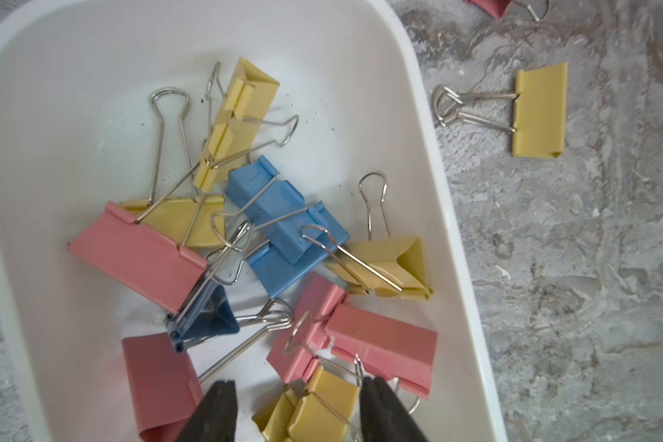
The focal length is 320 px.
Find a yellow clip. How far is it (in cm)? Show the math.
Pixel: (254, 86)
Edge pixels: (215, 120), (254, 137)
Size in pixels = sqrt((254 - 215)**2 + (137 - 120)**2) = 43 px
Physical size ~ 1.8 cm
Depth = focal length * physical size / size in pixels = 320 * 1.8 / 43 = 13.4 cm
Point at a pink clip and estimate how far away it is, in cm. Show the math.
Pixel: (126, 250)
Edge pixels: (90, 225), (192, 288)
Size in pixels = sqrt((192 - 90)**2 + (288 - 225)**2) = 120 px
Physical size ~ 4.9 cm
Depth = focal length * physical size / size in pixels = 320 * 4.9 / 120 = 13.1 cm
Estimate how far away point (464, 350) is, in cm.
13.1
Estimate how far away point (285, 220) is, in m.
0.157
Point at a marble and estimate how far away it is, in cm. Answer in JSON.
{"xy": [614, 238], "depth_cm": 22.0}
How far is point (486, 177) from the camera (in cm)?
20.4
